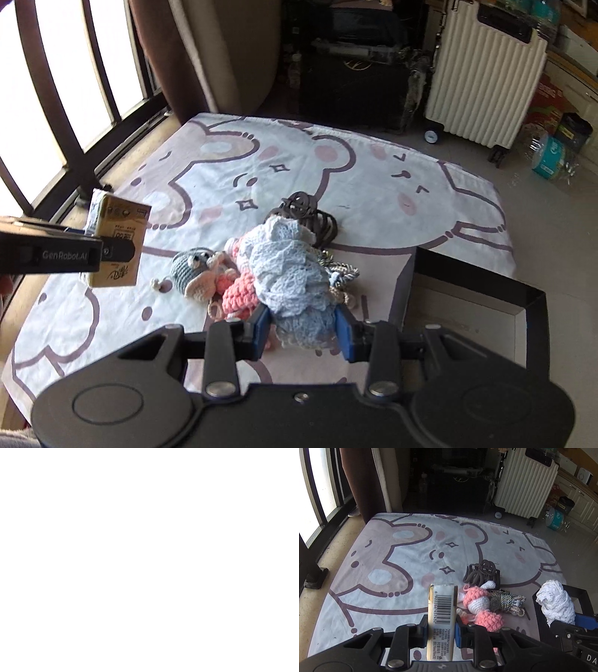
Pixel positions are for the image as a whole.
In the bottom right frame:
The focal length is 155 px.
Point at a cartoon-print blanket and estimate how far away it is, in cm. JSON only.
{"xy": [400, 559], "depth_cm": 39.2}
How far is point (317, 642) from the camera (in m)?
0.245
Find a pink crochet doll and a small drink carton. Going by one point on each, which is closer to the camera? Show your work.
Pink crochet doll: at (479, 603), depth ≈ 28.5 cm
Small drink carton: at (441, 617), depth ≈ 12.7 cm
Depths: 12.7 < 28.5
Answer: small drink carton
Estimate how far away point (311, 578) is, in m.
0.354
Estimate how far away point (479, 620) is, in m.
0.273
